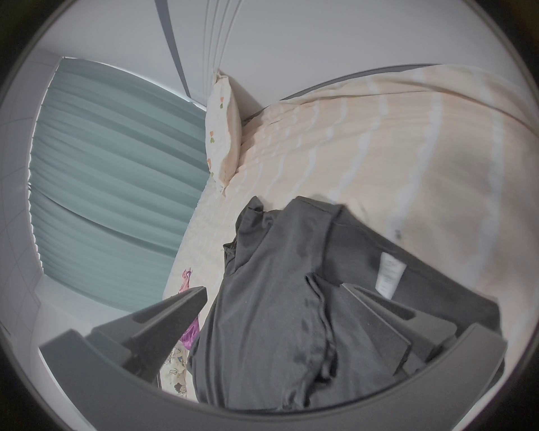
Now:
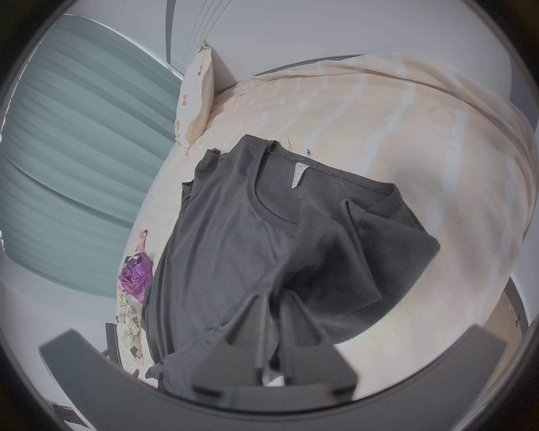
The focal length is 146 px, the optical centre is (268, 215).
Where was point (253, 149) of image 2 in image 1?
[312, 221]
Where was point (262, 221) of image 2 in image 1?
[337, 331]
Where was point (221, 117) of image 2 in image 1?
[253, 151]
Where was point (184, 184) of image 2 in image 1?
[225, 246]
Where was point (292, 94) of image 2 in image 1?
[342, 122]
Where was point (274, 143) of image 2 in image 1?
[341, 209]
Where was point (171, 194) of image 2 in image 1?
[212, 239]
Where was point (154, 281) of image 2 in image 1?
[201, 337]
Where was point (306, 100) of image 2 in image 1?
[367, 133]
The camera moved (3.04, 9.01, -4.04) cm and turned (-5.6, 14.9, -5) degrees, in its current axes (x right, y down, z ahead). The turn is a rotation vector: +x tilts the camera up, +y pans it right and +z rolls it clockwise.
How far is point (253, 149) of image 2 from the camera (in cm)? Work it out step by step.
Same point in image 1: (312, 221)
Lens distortion: small
Without the rotation = (312, 221) rotated by (5.6, -14.9, 5) degrees = (273, 209)
Shift in y = 209 - 149 = 60 px
Pixels from centre = 209 - 215 = -6 px
Depth = (focal length × move down - pixels from centre × move ahead) / shift = (146 × 9.01 - (-6) × (-4.04)) / 60 = (1315.46 - 24.24) / 60 = 1291.22 / 60 = 21.5 cm
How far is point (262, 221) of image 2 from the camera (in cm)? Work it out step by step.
Same point in image 1: (337, 331)
Lens distortion: too large to triangulate
Depth by eye ≈ 16.4 cm
